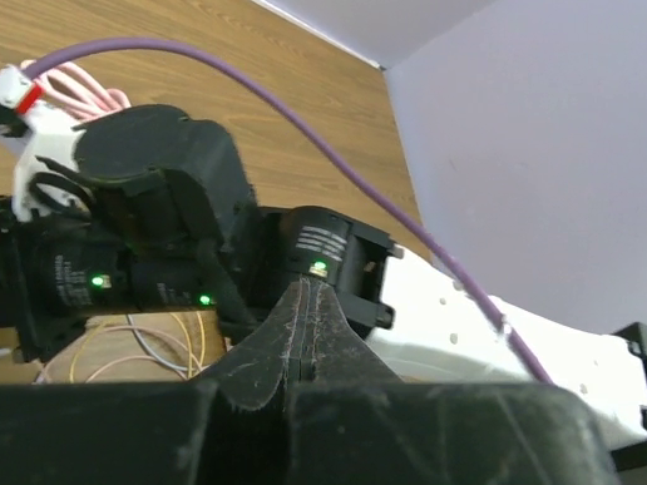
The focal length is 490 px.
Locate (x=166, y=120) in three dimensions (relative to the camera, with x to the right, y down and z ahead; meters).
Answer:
(-0.074, -0.058, 0.232)

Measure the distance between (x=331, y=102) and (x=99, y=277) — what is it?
0.643m

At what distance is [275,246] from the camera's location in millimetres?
269

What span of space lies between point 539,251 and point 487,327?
0.620 meters

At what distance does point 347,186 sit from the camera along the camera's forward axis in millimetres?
792

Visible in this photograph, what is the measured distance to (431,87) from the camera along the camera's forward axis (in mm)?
989

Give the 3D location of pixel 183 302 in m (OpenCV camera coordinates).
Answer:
(-0.077, 0.033, 0.270)

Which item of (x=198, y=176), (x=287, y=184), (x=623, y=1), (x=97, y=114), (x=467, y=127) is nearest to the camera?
(x=198, y=176)

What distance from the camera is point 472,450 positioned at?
32mm

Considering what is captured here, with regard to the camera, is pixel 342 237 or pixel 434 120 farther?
pixel 434 120

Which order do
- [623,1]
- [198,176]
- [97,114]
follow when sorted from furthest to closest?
[623,1] > [97,114] > [198,176]

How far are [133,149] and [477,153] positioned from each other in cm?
80.3

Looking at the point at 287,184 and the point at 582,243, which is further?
the point at 582,243

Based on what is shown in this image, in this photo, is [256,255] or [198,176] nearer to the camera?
[198,176]

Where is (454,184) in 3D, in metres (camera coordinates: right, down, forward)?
(0.254, -0.112, 0.946)

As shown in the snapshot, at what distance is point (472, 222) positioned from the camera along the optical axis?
0.919 meters

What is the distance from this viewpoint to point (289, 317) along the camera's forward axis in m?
0.114

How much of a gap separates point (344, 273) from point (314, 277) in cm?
1.8

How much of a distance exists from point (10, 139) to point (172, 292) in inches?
5.07

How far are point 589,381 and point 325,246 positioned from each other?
17.6 centimetres

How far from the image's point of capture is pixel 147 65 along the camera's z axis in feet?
1.862

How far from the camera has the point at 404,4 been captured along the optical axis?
34.54 inches

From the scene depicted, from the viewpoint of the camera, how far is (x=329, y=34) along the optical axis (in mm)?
915
